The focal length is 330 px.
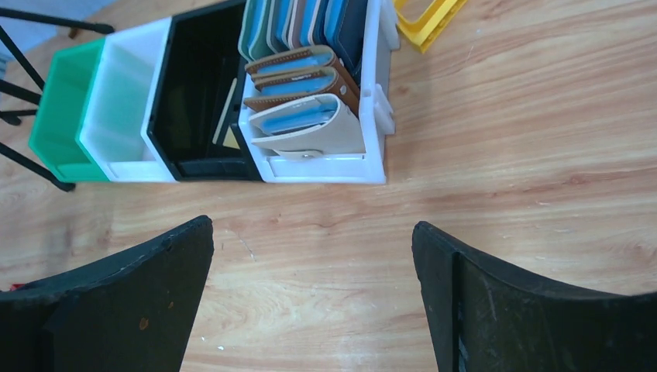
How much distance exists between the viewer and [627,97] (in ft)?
0.79

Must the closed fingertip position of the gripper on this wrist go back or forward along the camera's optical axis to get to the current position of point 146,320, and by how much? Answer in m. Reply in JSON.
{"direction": "back", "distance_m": 0.056}

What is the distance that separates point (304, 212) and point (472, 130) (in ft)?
0.56

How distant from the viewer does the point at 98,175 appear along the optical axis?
0.43 meters

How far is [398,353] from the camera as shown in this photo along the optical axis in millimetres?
268

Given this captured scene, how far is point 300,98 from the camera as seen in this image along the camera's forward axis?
0.24 m

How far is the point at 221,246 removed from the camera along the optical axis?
1.209 feet

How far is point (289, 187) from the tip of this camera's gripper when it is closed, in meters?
0.20

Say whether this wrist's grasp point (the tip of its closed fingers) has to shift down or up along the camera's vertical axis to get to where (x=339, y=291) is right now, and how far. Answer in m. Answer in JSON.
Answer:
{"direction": "down", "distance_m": 0.079}

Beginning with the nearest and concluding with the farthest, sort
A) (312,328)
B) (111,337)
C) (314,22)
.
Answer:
(111,337) → (314,22) → (312,328)

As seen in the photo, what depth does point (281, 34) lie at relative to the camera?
258 mm

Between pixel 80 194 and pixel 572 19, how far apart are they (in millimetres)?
644

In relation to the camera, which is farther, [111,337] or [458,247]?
[458,247]

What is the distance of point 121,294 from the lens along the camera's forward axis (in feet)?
0.27

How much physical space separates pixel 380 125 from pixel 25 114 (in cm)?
71.6

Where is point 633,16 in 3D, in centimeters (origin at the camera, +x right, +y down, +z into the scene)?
(23.4, -12.7, 25.1)

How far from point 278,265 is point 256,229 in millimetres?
48

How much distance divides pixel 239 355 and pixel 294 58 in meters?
0.28

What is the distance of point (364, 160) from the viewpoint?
270 millimetres

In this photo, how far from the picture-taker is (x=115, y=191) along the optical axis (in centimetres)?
47.2

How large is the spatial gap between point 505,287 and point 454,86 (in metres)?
0.26

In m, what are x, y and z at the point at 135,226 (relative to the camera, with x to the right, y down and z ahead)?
(-0.250, 0.056, 0.436)

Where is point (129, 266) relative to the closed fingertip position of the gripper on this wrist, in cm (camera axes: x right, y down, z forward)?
(-4.6, 0.4, -6.1)

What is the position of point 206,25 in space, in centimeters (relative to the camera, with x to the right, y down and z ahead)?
(-12.9, -17.3, 36.0)

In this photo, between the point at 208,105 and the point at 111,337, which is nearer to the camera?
the point at 111,337

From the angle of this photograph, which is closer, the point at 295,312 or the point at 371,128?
the point at 371,128

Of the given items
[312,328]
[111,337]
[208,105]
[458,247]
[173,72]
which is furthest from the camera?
[208,105]
